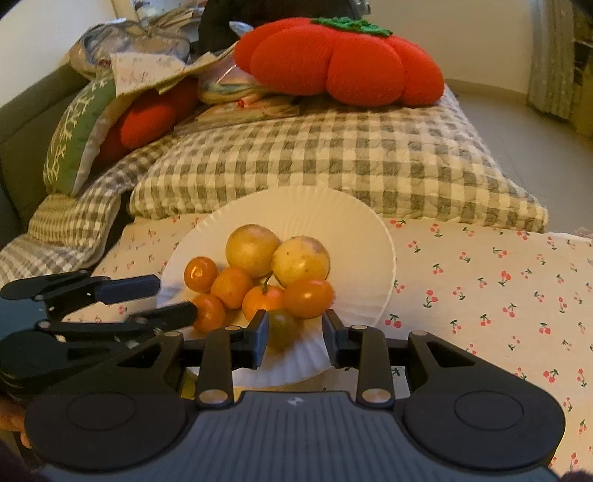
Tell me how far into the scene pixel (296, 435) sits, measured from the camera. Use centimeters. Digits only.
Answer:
4.5
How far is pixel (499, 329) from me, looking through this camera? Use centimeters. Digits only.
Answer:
18.4
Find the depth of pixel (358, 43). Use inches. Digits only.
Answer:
11.8
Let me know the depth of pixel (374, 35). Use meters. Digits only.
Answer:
0.324
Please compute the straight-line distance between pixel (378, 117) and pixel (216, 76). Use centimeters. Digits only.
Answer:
38.4
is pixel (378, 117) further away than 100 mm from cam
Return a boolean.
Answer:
true
